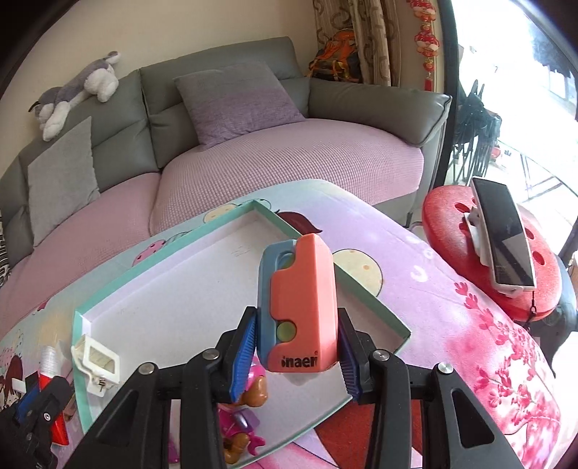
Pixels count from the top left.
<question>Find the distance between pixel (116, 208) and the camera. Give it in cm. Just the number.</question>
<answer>44.9</answer>
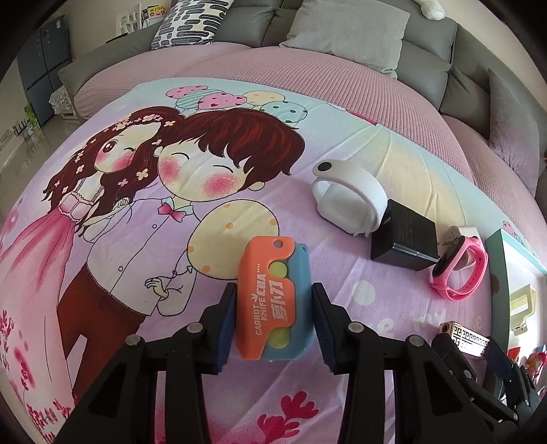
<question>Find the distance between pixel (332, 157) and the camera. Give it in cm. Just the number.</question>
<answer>19.0</answer>
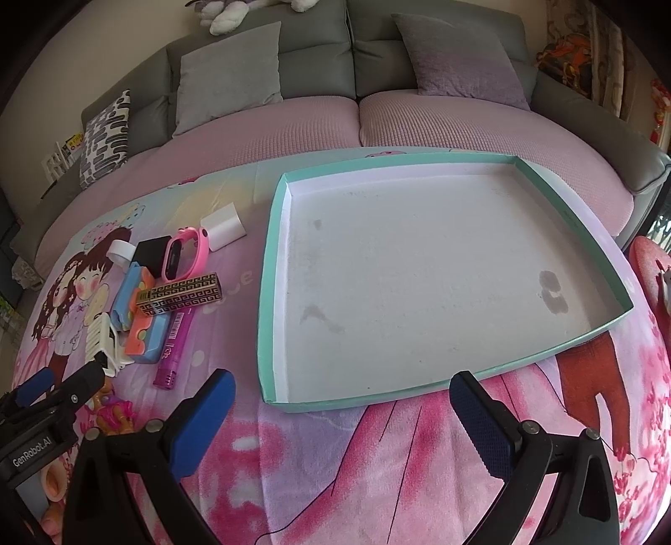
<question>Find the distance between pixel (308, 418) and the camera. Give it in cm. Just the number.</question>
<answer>14.5</answer>
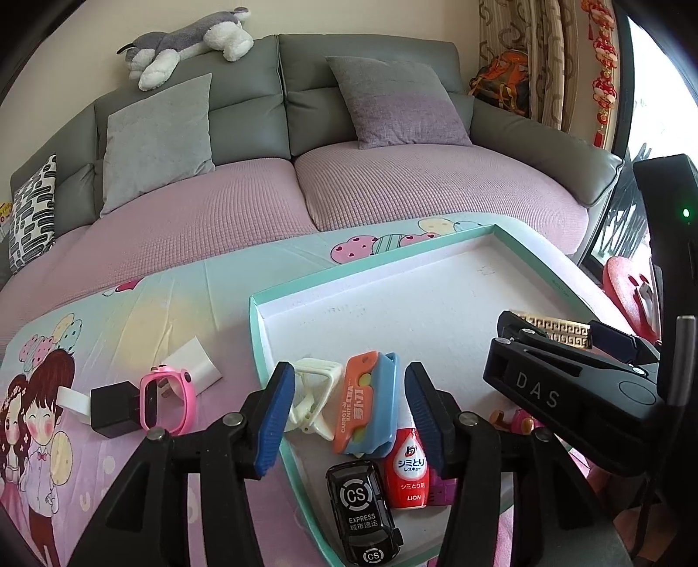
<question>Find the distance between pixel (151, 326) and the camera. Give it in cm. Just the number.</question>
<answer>23.6</answer>
